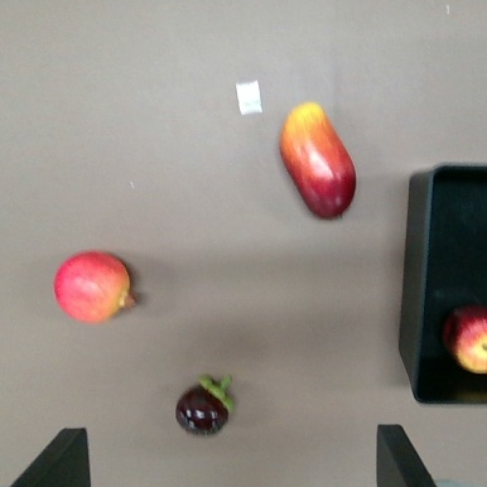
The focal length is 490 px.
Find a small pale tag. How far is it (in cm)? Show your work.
Pixel: (250, 102)
Edges: (247, 82), (250, 113)
Size in pixels = sqrt((250 - 247)**2 + (113 - 82)**2) = 31 px
Physical size ~ 3.2 cm
Distance = focal length * physical size / size in pixels = 490 * 3.2 / 31 = 50.6 cm
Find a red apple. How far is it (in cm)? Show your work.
Pixel: (477, 332)
Edges: (479, 305), (479, 372)
Size in pixels = 372 - 305 = 67 px
Physical size ~ 7.3 cm
Distance = focal length * physical size / size in pixels = 490 * 7.3 / 67 = 53.4 cm
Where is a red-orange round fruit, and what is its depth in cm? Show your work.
Pixel: (319, 165)
Edges: (291, 112), (343, 210)
Size in pixels = sqrt((343 - 291)**2 + (210 - 112)**2) = 111 px
Physical size ~ 11.3 cm
Distance = focal length * physical size / size in pixels = 490 * 11.3 / 111 = 49.9 cm
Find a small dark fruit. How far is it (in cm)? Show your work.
Pixel: (205, 405)
Edges: (204, 376), (204, 434)
Size in pixels = 434 - 376 = 58 px
Physical size ~ 6.5 cm
Distance = focal length * physical size / size in pixels = 490 * 6.5 / 58 = 54.9 cm
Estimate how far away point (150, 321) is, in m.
0.58
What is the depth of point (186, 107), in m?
0.53
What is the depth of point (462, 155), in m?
0.54
